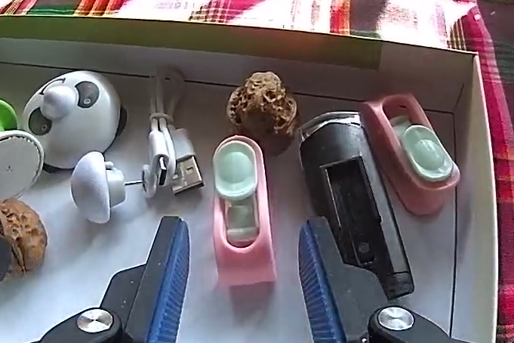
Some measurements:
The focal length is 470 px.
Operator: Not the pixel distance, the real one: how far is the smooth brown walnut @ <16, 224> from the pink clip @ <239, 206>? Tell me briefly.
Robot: Roughly 7.9 centimeters in a straight line.
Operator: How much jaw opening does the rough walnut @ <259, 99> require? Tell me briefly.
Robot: 2.6 centimeters or so.
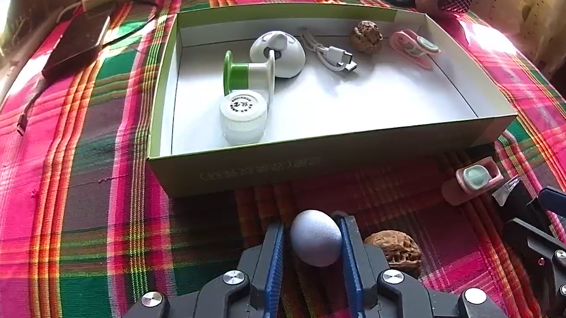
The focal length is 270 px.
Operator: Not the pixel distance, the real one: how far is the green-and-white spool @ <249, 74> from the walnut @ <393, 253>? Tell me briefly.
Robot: Roughly 12.5 centimeters in a straight line.
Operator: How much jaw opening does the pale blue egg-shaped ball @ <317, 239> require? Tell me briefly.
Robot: 2.1 centimeters or so.
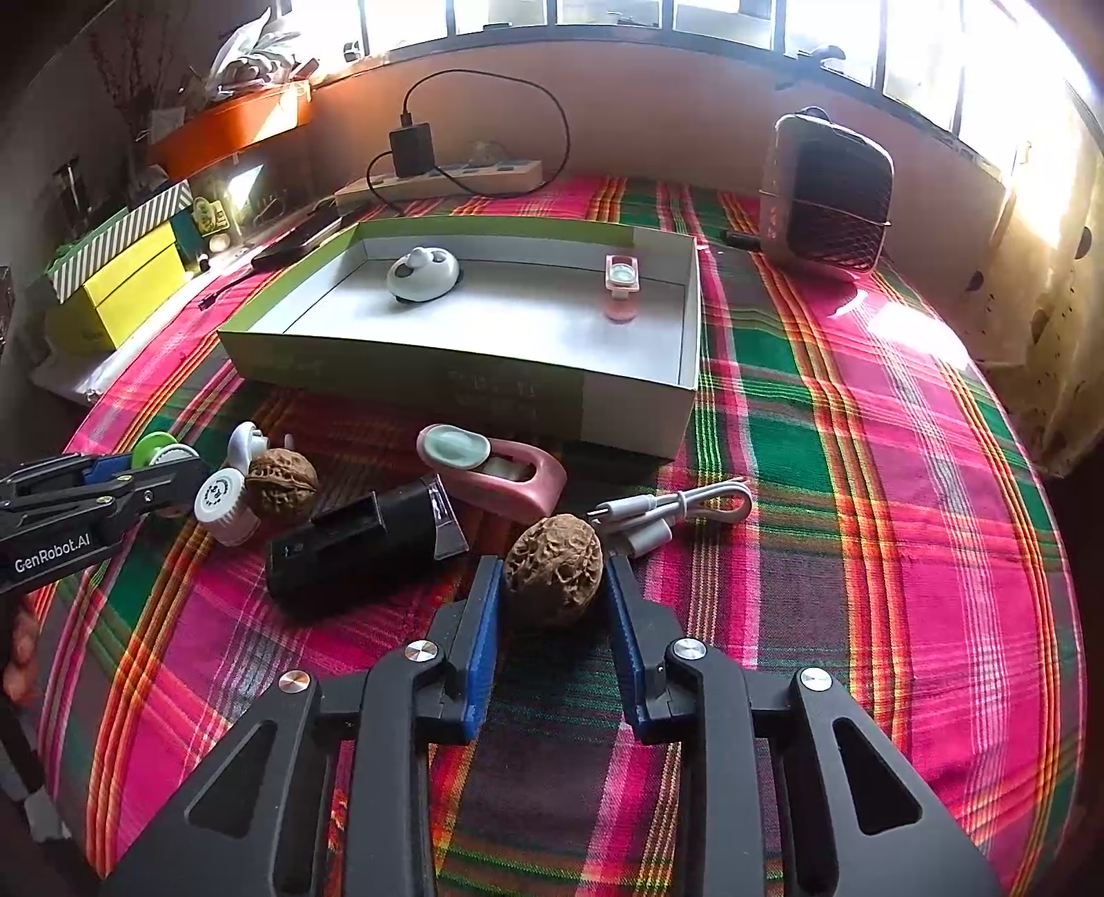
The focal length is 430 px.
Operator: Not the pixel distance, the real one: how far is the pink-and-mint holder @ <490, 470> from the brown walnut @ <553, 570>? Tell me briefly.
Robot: Roughly 4.3 centimeters in a straight line.
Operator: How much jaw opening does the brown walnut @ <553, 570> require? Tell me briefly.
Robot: 2.6 centimeters or so.
